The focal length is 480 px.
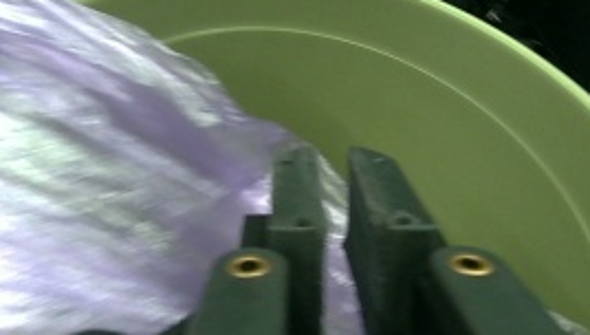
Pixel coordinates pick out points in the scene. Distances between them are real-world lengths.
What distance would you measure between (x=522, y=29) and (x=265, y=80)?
2.030 m

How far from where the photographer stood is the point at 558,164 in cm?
19.1

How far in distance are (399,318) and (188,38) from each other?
16.0 centimetres

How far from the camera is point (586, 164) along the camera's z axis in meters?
0.181

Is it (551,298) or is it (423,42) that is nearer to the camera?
(551,298)

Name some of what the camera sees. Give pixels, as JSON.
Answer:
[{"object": "bag", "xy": [23, 217]}]

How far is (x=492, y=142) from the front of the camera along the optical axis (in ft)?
0.704

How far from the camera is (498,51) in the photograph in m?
0.202

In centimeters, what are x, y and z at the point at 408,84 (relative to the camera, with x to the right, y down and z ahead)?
(5.4, -4.0, 23.0)

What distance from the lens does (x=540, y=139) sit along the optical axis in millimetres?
197

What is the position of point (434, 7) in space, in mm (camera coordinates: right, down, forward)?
(61, -70, 208)

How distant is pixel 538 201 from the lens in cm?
19.9

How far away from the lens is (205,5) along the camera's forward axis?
19.6cm

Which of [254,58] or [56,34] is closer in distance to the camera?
[56,34]

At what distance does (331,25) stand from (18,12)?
5.15 inches

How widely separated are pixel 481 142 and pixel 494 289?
170mm

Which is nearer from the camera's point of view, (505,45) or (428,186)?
(505,45)

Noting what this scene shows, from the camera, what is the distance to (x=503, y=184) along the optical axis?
0.213 meters
